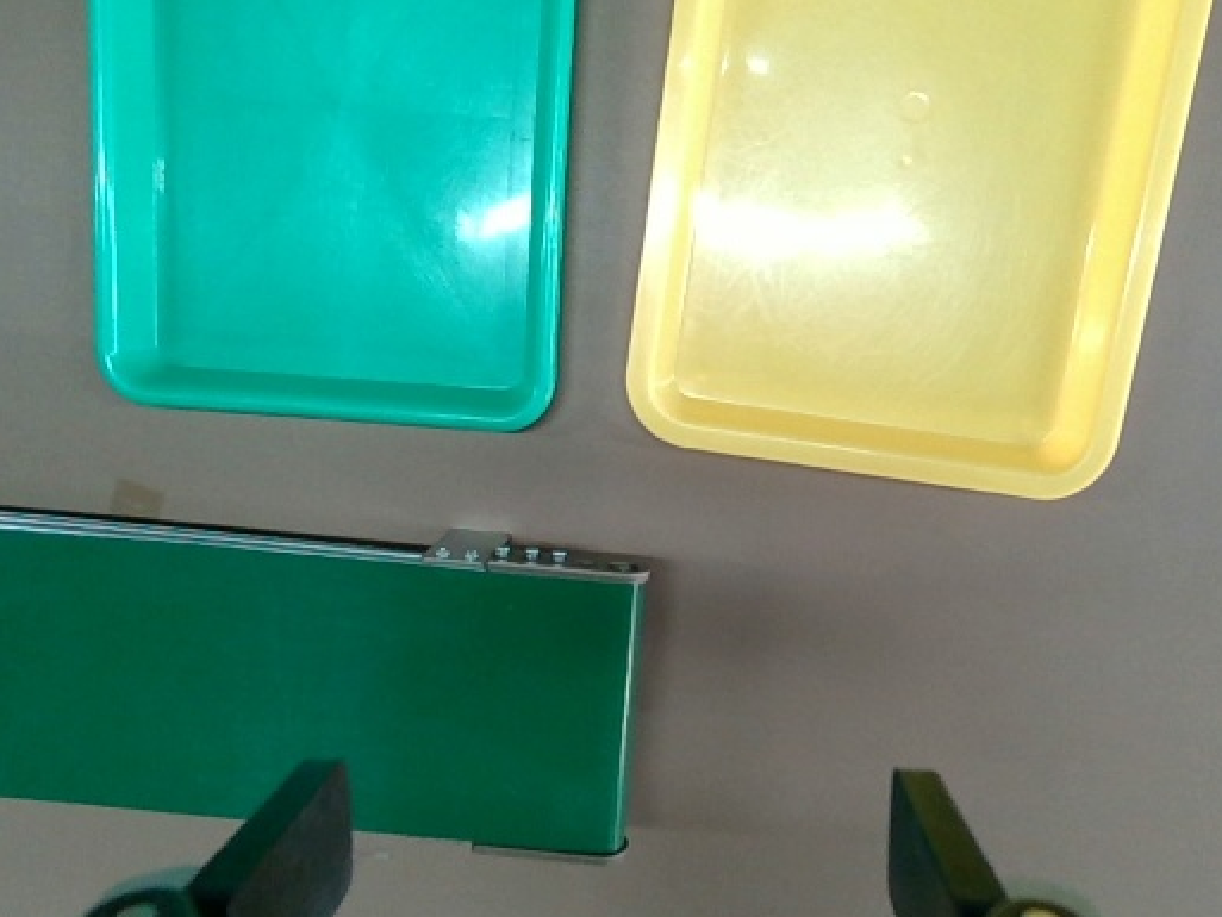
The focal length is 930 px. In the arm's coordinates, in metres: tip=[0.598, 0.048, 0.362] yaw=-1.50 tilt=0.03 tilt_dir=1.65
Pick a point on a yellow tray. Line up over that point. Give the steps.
Yellow tray: at (934, 72)
Spot straight below the gripper: (685, 482)
Error right in the image ≈ 0.136 m
Error up in the image ≈ 0.221 m
Image right, in the arm's axes = (cos(yaw), sin(yaw)) = (cos(-1.50), sin(-1.50)) = (0.071, -0.997)
Image up, in the arm's axes = (-sin(yaw), cos(yaw)) = (0.997, 0.071)
Move = error right × image right + error up × image up = 0.136 × (0.071, -0.997) + 0.221 × (0.997, 0.071) = (0.230, -0.120) m
Goal = tip + move = (0.598, 0.048) + (0.230, -0.120) = (0.828, -0.072) m
Distance to move = √(0.230² + (-0.120)²) = 0.259 m
Lined up to begin with (within 0.02 m)? 0.259 ≥ 0.02, so no
